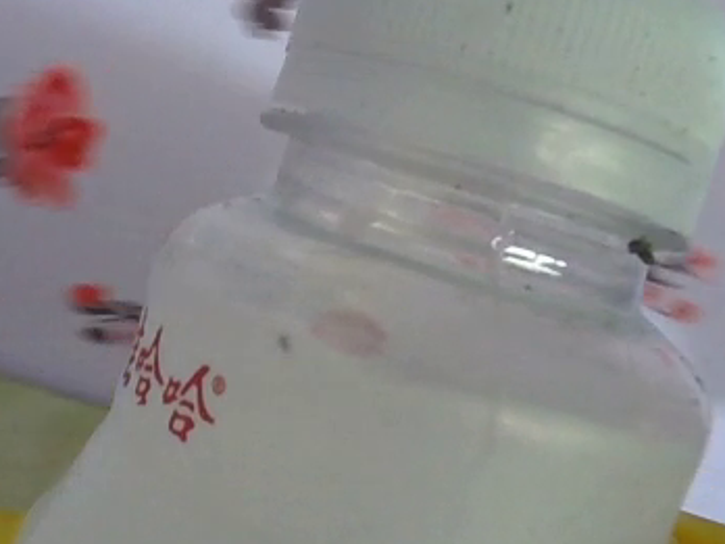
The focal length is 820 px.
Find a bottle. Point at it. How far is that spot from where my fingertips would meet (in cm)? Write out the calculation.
Where the fingertips would meet: pixel (303, 495), depth ≈ 9.5 cm
Bottle: pixel (369, 501), depth ≈ 6.3 cm
Ahead = object depth - fingertip depth = 6.3 - 9.5 = -3.2 cm
Right of the fingertips ≈ 0.5 cm
Down from the fingertips ≈ -1.0 cm
Total distance = √(ahead² + right² + down²) = √((-3.2)² + 0.5² + (-1.0)²) = 3.4 cm
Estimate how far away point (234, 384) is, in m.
0.068
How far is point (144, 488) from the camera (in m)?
0.070
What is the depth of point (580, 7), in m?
0.067
